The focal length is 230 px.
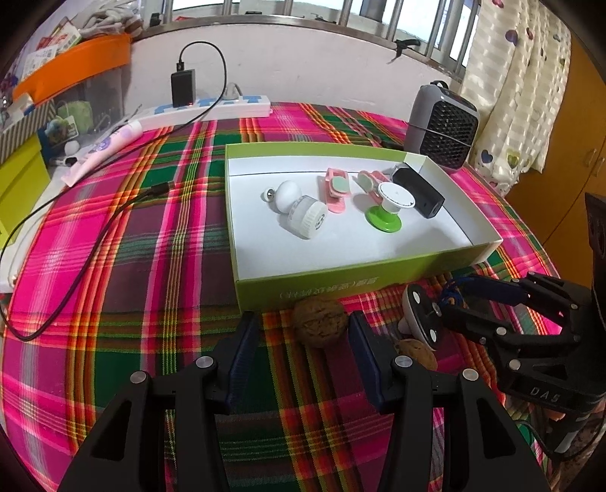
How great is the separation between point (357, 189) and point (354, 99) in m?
0.459

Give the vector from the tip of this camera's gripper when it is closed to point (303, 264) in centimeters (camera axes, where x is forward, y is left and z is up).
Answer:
(2.5, 0.0, 3.0)

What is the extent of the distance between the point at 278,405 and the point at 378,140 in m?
0.391

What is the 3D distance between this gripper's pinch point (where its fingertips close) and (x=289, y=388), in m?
0.041

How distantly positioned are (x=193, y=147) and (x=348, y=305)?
0.257m

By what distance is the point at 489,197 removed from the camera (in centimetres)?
30.9

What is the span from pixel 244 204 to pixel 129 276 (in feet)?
0.351

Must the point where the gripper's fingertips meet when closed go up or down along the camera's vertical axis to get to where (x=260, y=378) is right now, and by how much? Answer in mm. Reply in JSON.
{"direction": "down", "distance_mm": 28}

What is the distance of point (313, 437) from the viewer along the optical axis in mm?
91

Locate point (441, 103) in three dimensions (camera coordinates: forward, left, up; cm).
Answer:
(22.0, -18.5, 20.6)

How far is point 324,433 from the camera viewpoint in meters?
0.092

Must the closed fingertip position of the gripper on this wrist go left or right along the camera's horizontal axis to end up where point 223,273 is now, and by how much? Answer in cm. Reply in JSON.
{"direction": "left", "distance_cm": 5.0}

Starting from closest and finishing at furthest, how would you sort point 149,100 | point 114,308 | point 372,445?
point 372,445 → point 114,308 → point 149,100

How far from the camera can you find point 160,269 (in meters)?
0.136

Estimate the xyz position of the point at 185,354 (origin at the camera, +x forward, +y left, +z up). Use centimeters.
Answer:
(10.7, 6.4, -5.2)

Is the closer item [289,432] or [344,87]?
[289,432]

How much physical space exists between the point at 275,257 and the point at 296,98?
51.0 cm

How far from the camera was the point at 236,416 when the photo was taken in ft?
0.304

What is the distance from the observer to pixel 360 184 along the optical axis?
22.5 cm

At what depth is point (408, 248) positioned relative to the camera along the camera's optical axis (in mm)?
182

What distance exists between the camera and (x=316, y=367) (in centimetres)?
11.5

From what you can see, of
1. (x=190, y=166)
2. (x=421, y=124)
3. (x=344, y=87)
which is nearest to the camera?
(x=190, y=166)

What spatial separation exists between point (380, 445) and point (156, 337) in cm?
13.8

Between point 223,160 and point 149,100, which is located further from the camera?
point 149,100

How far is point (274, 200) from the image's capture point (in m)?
0.189

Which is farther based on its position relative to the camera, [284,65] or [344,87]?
[344,87]

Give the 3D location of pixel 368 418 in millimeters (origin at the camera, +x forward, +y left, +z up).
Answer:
(99, -35, -86)
